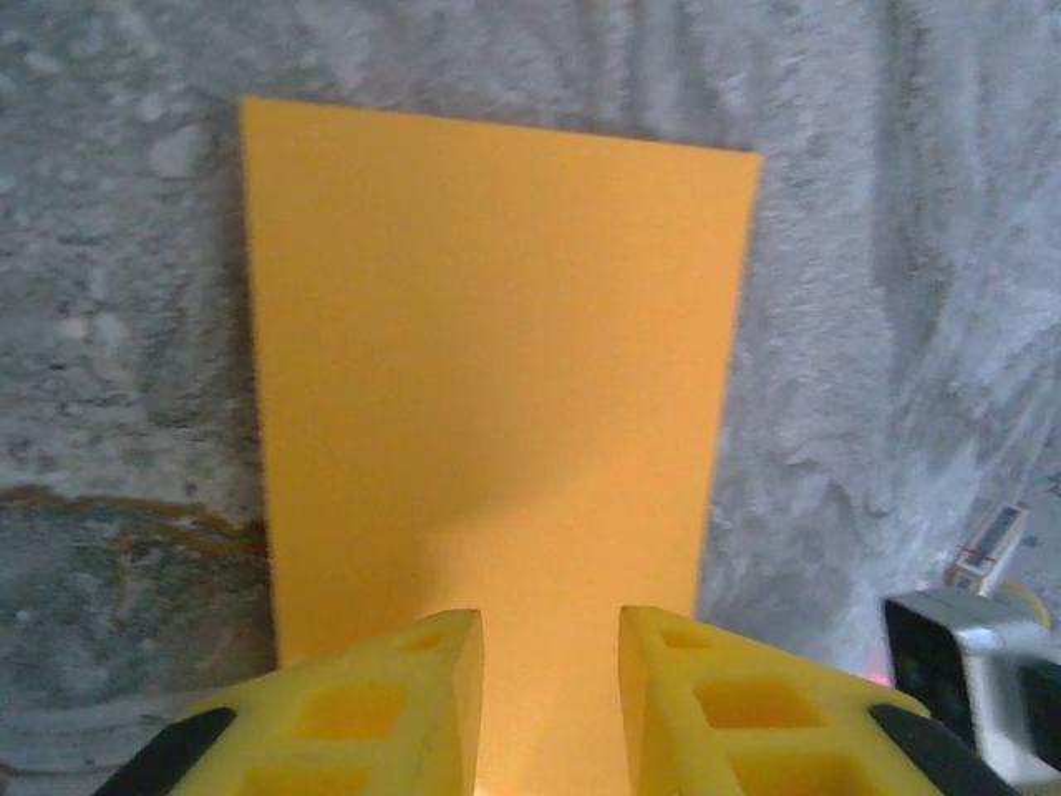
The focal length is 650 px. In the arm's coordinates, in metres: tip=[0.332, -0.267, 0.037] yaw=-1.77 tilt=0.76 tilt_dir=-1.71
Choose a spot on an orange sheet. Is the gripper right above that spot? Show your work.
Orange sheet: pixel (494, 307)
Going straight down, the gripper lands at: (465, 580)
Error right in the image ≈ 0.007 m
Error up in the image ≈ 0.045 m
Image right, in the arm's axes = (cos(yaw), sin(yaw)) = (cos(-1.77), sin(-1.77)) = (-0.198, -0.980)
Image up, in the arm's axes = (-sin(yaw), cos(yaw)) = (0.980, -0.198)
Move = error right × image right + error up × image up = 0.007 × (-0.198, -0.980) + 0.045 × (0.980, -0.198) = (0.043, -0.016) m
Goal = tip + move = (0.332, -0.267) + (0.043, -0.016) = (0.375, -0.283) m
Distance to move = √(0.043² + (-0.016)²) = 0.046 m
Lined up (within 0.02 m)? 0.046 ≥ 0.02, so no
